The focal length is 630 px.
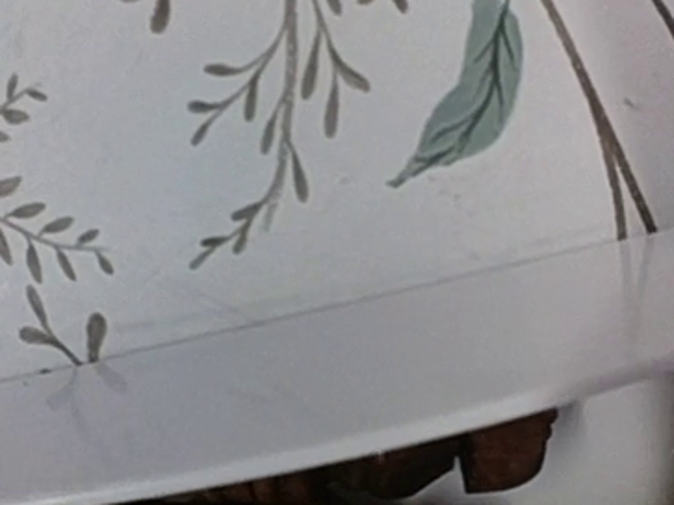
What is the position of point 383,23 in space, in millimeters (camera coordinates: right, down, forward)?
(6, -29, 76)

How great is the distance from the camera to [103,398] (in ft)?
0.232

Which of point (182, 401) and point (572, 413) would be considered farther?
point (572, 413)

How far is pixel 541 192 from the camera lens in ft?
0.266

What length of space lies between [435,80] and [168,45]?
0.034 meters

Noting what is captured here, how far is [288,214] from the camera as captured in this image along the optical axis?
0.081m

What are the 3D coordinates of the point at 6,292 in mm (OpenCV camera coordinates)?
(-47, 5, 82)

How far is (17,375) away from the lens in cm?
8.5

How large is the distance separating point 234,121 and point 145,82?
13 mm

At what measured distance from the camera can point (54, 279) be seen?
8.2 centimetres

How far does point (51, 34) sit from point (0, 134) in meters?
0.015

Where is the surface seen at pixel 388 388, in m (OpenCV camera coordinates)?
(0.005, 0.013, 0.057)

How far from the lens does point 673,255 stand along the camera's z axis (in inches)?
2.93

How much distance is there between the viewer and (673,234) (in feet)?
0.269

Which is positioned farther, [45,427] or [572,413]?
[572,413]

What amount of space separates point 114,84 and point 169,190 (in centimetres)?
1.6

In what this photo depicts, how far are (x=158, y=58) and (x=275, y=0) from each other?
0.016 m

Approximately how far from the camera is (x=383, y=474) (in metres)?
0.073

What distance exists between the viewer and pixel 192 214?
81 mm
